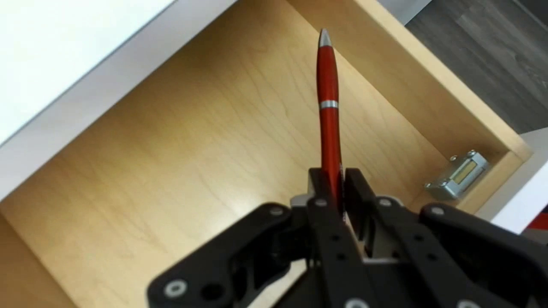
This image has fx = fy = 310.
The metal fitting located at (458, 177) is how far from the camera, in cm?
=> Somewhere near 24 centimetres.
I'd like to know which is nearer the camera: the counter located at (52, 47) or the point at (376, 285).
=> The point at (376, 285) is closest.
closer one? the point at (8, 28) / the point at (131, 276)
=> The point at (8, 28) is closer.
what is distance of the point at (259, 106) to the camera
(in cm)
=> I'd say 32 centimetres.
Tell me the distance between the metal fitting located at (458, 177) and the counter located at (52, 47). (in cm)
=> 27 centimetres
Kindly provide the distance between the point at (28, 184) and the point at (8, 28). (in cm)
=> Looks like 20 centimetres.
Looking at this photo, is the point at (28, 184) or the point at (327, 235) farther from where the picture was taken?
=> The point at (28, 184) is more distant.
